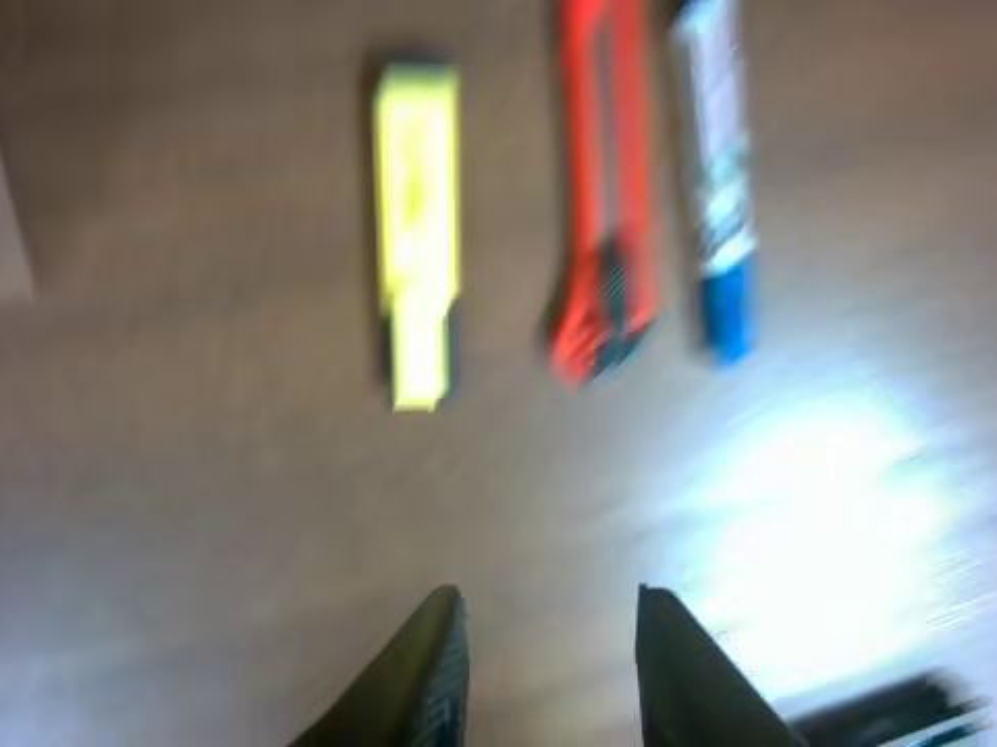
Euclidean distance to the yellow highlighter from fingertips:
7 inches
